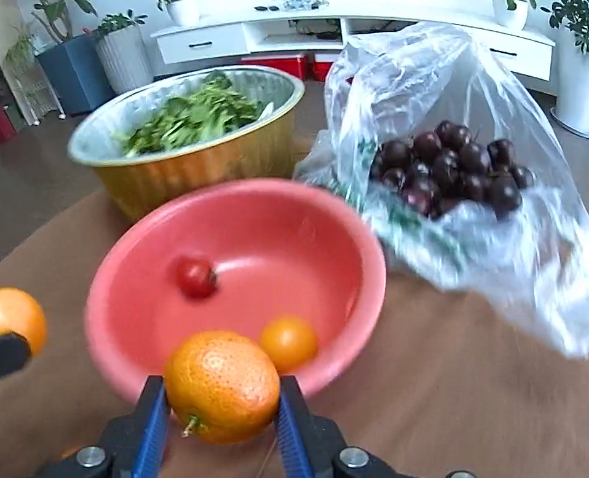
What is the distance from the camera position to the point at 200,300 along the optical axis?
11.15 inches

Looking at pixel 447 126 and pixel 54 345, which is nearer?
pixel 54 345

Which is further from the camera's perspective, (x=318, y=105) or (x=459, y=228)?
(x=318, y=105)

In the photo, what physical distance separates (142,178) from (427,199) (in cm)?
23.6

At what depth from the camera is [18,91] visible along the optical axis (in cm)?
213.1

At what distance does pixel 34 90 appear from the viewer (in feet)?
7.123

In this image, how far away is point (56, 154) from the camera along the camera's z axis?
1.777m

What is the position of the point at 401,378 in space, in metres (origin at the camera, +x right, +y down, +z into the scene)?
(0.073, 0.087, 0.228)

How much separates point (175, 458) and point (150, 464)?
5.94 inches

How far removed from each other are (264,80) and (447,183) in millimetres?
244

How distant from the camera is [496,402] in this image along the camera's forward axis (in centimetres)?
20.7

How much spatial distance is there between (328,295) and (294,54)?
1859mm

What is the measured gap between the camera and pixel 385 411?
0.696 ft

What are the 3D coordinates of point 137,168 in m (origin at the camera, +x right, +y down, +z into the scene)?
(-0.124, -0.060, 0.283)

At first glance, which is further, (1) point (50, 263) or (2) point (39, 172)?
(2) point (39, 172)

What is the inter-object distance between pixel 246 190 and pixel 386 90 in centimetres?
14.8

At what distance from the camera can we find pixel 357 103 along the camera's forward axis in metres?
0.297

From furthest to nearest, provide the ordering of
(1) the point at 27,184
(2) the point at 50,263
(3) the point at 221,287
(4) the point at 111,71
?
1. (4) the point at 111,71
2. (1) the point at 27,184
3. (2) the point at 50,263
4. (3) the point at 221,287

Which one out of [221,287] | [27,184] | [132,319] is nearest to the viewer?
[132,319]

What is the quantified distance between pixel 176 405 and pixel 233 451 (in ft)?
0.417

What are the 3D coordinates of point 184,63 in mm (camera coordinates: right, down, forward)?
(-647, -1155, 2179)

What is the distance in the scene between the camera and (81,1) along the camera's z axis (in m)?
1.699

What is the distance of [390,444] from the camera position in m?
0.196
